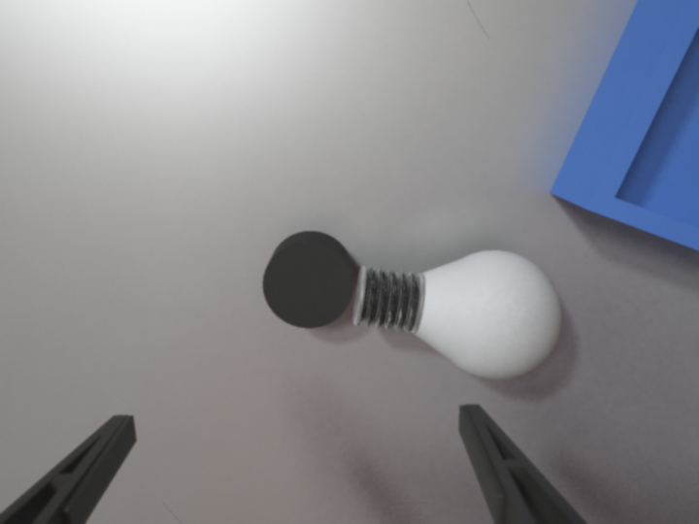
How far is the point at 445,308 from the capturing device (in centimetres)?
21.7

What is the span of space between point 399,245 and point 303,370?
0.252 feet

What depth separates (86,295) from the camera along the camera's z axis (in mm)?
260

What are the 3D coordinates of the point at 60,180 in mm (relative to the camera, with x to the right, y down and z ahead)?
(-127, -36, 245)

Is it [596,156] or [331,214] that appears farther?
[331,214]

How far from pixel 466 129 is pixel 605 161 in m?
0.06

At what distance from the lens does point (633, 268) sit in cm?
25.8

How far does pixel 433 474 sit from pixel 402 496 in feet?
0.07

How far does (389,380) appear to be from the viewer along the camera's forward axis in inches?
10.75

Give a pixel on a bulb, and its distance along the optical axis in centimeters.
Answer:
(470, 311), 21.3 centimeters

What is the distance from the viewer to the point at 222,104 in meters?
0.24

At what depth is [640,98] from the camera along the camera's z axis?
0.20 m

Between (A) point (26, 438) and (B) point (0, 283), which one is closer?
(B) point (0, 283)

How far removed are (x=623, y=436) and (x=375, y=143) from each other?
19.3 cm

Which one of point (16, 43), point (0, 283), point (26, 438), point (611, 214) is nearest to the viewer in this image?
point (611, 214)

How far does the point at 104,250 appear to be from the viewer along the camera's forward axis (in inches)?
10.02

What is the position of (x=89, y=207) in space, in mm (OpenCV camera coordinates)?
(-116, -24, 249)

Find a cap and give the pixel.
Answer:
(309, 279)

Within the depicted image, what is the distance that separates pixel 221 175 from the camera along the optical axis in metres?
0.24
